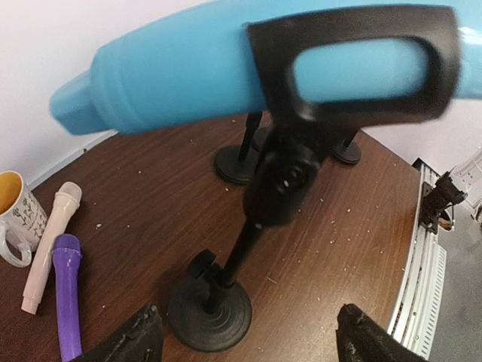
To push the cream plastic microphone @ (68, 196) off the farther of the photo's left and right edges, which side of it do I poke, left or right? Left
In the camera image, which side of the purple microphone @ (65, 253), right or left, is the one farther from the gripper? Left
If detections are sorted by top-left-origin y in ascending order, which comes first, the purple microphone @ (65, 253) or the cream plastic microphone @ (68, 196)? The cream plastic microphone
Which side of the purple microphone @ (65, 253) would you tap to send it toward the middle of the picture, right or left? Left
